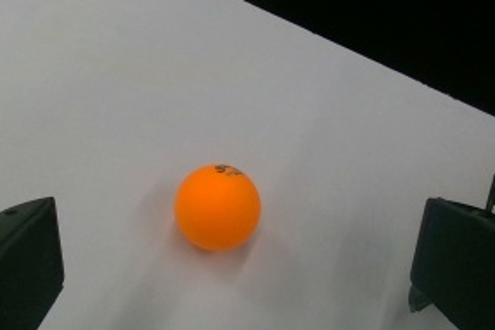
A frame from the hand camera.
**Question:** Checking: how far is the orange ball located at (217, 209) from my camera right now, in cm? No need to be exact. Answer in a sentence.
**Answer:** The distance from the camera to the orange ball located at (217, 209) is 16 cm.

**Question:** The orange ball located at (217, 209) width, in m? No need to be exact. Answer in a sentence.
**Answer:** The orange ball located at (217, 209) is roughly 0.04 m across.

